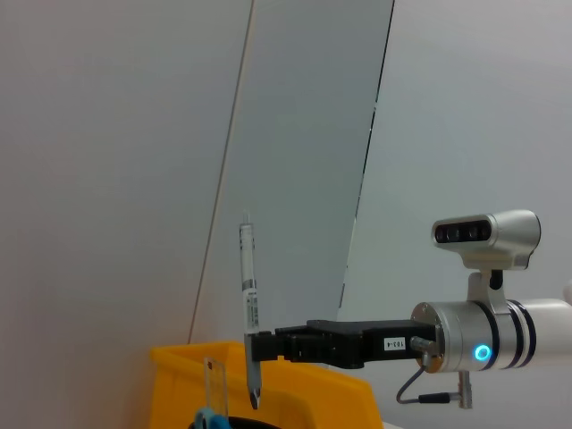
estimated 3D distance, the surface at (235, 42) to the surface at (550, 32) (centimeters): 58.6
nearer of the surface at (258, 226) and the surface at (537, 95): surface at (258, 226)
which nearer the surface at (550, 32) vs the surface at (235, 42): surface at (235, 42)
nearest to cam (the surface at (527, 142)|the surface at (217, 296)): surface at (217, 296)
camera range to the surface at (391, 318) (centimeters): 96.1
3D distance between the surface at (537, 95) and the surface at (391, 318) (centimeters): 45.0
